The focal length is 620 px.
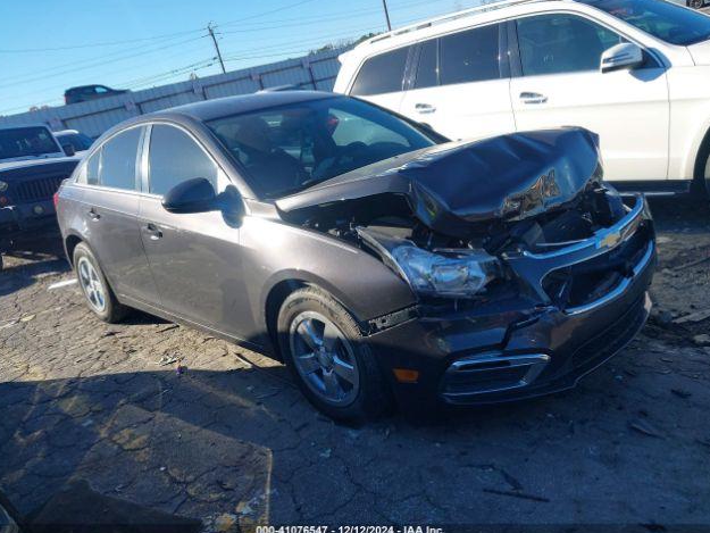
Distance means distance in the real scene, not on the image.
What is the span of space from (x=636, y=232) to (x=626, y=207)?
0.19 meters

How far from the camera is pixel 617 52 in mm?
5051

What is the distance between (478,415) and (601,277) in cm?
92

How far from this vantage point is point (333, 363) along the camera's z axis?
3.18 metres

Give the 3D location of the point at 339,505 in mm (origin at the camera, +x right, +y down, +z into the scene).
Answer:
(-70, 1048, 2714)

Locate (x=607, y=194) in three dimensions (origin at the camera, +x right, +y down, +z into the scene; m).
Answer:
(1.40, -0.40, 3.42)

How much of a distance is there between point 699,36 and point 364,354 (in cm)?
431

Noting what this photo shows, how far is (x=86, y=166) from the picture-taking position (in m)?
5.38

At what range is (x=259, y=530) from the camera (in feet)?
8.73

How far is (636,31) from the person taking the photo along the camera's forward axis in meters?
5.21

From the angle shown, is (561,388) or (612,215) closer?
(561,388)

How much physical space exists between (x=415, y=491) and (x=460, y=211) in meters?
1.25

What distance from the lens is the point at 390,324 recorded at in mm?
2817

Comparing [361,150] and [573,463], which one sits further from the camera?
[361,150]

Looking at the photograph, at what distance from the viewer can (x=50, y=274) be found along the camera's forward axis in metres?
8.24

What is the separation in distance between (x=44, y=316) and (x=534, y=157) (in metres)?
5.38

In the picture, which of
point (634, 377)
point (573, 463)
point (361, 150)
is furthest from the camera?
point (361, 150)

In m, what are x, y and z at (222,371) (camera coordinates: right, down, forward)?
(-0.91, 0.72, 4.24)

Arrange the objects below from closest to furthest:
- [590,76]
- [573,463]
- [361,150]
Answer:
1. [573,463]
2. [361,150]
3. [590,76]

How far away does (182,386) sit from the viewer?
4.12 m

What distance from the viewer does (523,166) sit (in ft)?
10.0

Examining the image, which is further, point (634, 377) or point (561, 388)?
point (634, 377)

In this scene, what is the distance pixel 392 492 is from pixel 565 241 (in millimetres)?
1426
